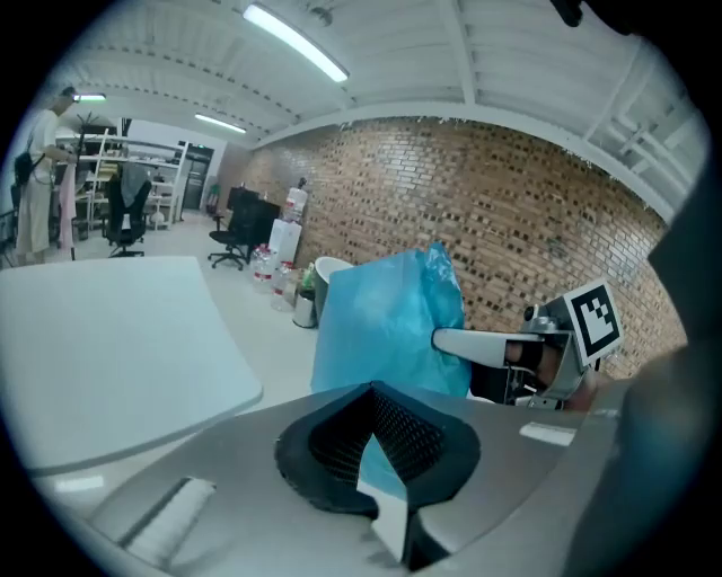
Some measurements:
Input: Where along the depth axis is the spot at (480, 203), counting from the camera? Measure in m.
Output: The camera is 1.127 m from the spot at (480, 203).
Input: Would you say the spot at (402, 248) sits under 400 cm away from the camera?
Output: Yes
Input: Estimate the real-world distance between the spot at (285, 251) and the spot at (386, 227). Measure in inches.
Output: Just about 53.8 in.
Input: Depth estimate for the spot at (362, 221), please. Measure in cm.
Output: Close to 173.2 cm.
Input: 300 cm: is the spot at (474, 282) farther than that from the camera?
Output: No
